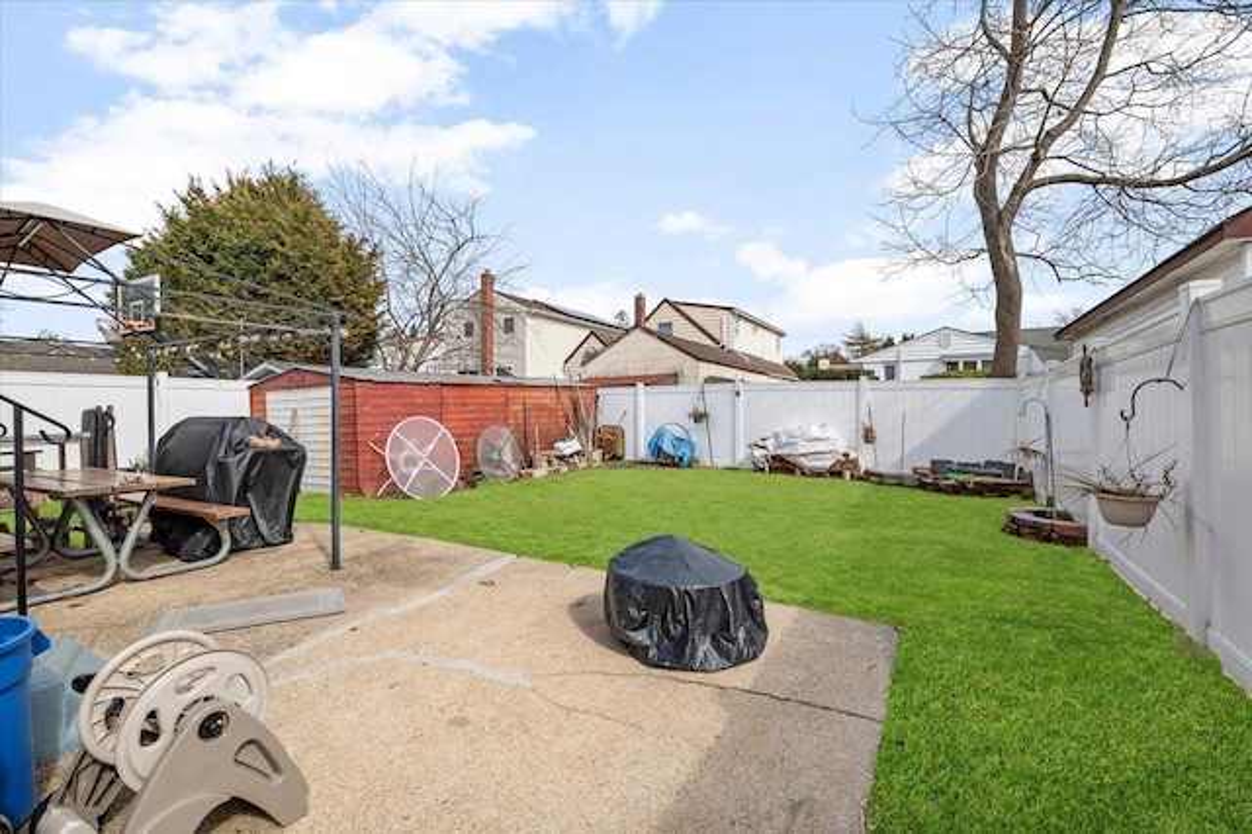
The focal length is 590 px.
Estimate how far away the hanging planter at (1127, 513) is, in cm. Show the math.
Edge pixels: (1094, 496), (1161, 500)
Actual span ≈ 40.2 cm
Apparent span = √((1161 − 1094)² + (500 − 496)²) = 67 px
Depth = focal length × actual span ÷ apparent span = 590 × 40.2 ÷ 67 = 354.0 cm
